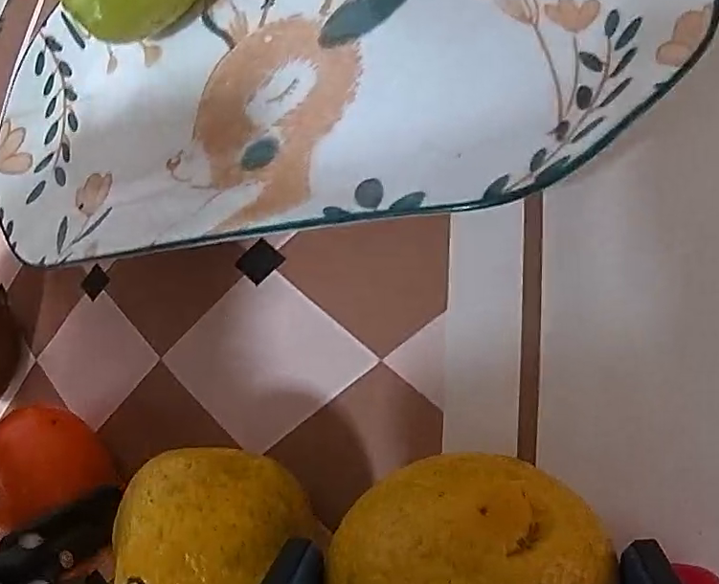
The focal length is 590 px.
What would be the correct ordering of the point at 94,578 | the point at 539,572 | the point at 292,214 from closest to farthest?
1. the point at 539,572
2. the point at 292,214
3. the point at 94,578

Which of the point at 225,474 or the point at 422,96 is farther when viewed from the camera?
the point at 422,96

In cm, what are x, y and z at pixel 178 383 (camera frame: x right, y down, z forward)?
(-6.1, 2.8, 19.0)

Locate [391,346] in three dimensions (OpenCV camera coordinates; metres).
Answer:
(0.008, 0.014, 0.158)

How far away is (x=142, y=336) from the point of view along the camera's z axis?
0.660 feet

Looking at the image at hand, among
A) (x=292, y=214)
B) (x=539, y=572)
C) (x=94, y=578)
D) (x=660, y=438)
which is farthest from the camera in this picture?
(x=94, y=578)

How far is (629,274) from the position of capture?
0.439ft

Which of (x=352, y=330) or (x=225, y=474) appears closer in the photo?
(x=225, y=474)

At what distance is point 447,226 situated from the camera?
0.157m

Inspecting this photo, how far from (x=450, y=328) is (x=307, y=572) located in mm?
75

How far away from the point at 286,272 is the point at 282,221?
3.3cm

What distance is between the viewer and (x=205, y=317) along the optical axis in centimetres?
18.9

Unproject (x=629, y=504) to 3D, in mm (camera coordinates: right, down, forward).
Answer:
(64, 50, 125)

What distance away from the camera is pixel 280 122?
7.00 inches

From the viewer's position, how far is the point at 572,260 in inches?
5.53

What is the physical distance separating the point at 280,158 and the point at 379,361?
0.067 metres

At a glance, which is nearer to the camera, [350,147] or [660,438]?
[660,438]

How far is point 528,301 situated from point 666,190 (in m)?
0.046

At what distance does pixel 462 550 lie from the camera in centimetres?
8.5

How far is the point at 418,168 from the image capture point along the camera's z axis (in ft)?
0.477

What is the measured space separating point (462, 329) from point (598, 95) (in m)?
0.068

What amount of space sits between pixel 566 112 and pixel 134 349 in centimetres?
15.9

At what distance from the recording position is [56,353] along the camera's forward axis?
0.225m
